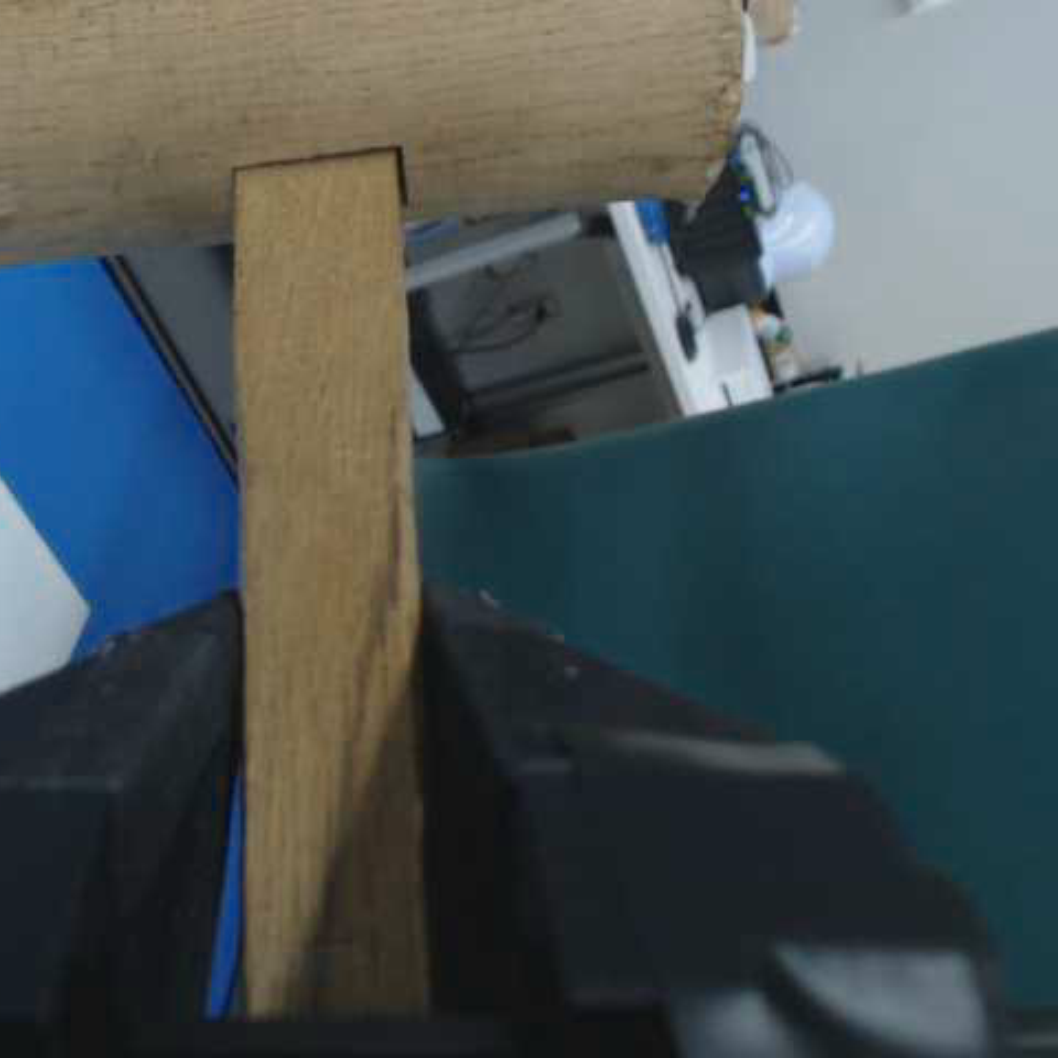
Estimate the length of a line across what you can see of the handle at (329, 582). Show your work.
True span ≈ 1.7 cm
Edge pixels: (245, 584), (419, 580)
Apparent span = √((419 − 245)² + (584 − 580)²) = 174 px
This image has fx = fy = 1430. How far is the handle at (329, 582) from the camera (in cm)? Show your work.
Depth = focal length × true span / apparent span = 1430 × 1.7 / 174 = 14.0 cm
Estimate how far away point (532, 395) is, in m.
2.283
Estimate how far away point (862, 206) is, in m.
2.076
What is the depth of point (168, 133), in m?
0.149
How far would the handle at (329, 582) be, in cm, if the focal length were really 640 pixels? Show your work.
Depth = focal length × true span / apparent span = 640 × 1.7 / 174 = 6.3 cm
